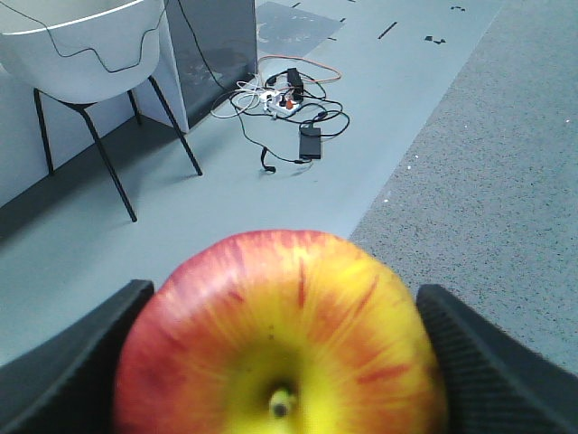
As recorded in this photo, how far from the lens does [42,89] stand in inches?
58.56

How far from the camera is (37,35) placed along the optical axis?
1.23 meters

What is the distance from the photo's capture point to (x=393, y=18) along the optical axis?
3.06m

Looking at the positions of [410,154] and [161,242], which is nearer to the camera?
[410,154]

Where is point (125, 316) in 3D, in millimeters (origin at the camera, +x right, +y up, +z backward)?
(-35, -25, -97)

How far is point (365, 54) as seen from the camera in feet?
8.88

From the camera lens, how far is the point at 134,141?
211.9 centimetres

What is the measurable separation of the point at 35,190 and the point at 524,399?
212.4cm

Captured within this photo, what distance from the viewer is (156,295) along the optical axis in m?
0.10

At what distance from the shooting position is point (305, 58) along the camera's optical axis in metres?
2.68

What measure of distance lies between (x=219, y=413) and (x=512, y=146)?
2.581 ft

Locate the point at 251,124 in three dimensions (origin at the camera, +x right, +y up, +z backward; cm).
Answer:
(-17.9, 38.9, -221.3)

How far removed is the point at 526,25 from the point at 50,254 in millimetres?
1674

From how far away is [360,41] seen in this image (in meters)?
2.83

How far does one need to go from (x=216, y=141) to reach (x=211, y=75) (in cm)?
34.9

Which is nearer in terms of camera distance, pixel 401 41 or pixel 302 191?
pixel 302 191

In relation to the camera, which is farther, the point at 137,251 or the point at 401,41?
the point at 401,41

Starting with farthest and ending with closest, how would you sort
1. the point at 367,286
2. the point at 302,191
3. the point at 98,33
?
the point at 302,191 → the point at 98,33 → the point at 367,286

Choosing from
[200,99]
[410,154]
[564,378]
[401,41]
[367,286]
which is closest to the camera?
[564,378]

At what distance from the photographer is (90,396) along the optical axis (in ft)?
0.27

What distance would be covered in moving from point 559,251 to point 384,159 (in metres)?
1.46

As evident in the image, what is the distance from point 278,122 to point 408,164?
5.107 ft

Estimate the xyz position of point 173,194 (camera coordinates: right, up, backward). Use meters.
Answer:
(-0.478, 0.032, -1.873)
